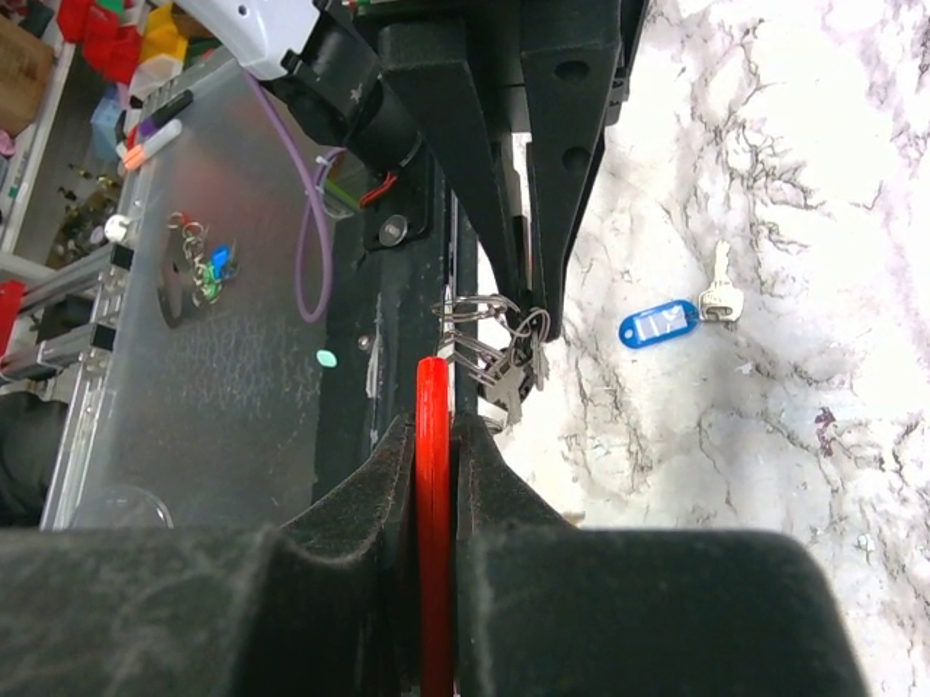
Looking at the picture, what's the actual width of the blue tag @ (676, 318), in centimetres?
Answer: Something like 2.2 cm.
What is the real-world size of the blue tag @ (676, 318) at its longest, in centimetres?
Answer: around 4.9 cm
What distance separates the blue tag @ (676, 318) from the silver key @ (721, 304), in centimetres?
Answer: The distance is about 2.6 cm.
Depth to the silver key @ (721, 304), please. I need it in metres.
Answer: Close to 0.333 m.
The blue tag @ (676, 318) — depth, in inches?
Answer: Roughly 13.5 in from the viewpoint.
